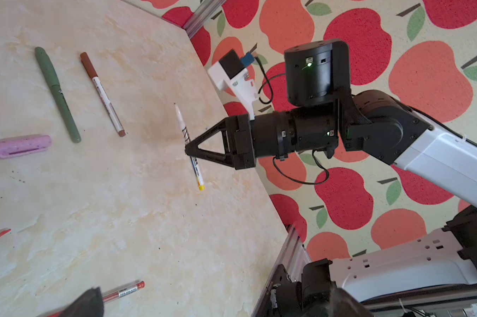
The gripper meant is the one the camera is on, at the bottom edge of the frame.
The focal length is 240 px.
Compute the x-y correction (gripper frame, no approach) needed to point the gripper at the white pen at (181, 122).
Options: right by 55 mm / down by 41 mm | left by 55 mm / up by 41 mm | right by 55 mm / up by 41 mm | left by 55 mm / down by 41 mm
left by 55 mm / down by 41 mm
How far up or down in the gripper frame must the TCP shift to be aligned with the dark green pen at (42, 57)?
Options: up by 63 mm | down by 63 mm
up by 63 mm
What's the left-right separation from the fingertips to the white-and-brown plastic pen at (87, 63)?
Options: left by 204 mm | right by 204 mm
left by 204 mm
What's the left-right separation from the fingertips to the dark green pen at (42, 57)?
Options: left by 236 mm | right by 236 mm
left by 236 mm
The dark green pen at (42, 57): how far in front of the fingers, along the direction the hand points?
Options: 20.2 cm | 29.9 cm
29.9 cm
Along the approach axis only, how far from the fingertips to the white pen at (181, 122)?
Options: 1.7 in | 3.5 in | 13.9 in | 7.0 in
13.9 in
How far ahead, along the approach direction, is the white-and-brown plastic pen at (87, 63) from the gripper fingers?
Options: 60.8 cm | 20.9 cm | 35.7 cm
35.7 cm
